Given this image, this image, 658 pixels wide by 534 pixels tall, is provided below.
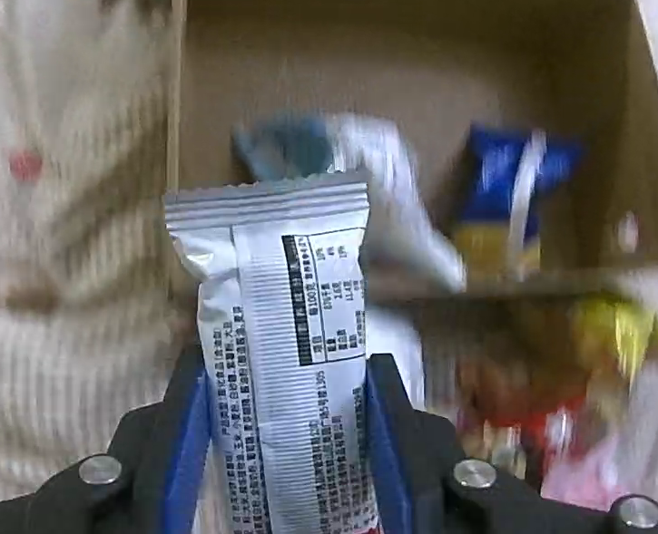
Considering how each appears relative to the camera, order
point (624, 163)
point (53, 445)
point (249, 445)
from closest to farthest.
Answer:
point (249, 445) → point (53, 445) → point (624, 163)

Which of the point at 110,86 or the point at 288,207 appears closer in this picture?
the point at 288,207

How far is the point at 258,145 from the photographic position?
0.296 m

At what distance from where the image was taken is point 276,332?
0.108m

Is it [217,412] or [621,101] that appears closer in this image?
[217,412]

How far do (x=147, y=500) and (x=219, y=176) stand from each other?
244 millimetres

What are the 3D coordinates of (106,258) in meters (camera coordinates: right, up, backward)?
(-0.116, 0.003, -0.278)

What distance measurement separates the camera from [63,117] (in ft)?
0.972

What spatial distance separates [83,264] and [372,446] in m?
0.223

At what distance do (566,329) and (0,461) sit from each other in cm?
28.8

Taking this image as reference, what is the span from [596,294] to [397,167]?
4.99 inches

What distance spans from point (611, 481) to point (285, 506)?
0.214m

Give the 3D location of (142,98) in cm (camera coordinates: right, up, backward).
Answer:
(-10.7, 9.7, -30.1)

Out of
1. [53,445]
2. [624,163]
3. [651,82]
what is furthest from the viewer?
[624,163]

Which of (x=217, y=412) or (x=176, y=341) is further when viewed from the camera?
(x=176, y=341)

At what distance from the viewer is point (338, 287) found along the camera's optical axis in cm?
11.1

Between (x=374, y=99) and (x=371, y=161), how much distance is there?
0.104 m

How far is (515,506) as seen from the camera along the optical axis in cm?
7.5

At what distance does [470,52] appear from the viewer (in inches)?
14.30

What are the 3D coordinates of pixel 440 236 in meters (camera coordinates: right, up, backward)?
(0.066, 0.018, -0.324)

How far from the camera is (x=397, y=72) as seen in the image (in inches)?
13.52

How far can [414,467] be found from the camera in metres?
0.086

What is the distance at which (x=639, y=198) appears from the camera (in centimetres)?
30.9
